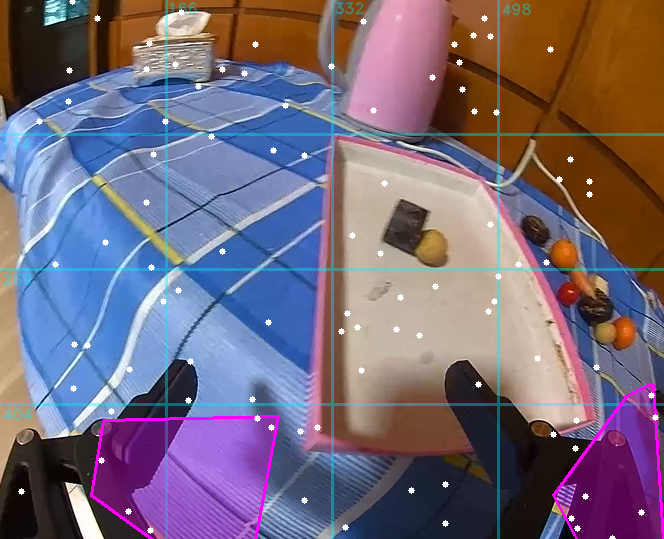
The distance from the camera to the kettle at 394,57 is 34 centimeters.
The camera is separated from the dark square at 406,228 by 22 centimeters.
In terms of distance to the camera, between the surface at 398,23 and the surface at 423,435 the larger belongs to the surface at 398,23.
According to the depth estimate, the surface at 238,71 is 58 centimeters from the camera.
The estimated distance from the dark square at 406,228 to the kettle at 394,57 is 28 centimeters.
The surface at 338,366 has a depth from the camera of 16 centimeters.
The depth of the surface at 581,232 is 41 centimeters.
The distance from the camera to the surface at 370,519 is 13 centimeters.
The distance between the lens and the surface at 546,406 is 17 centimeters.
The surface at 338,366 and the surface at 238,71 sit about 69 centimeters from each other.
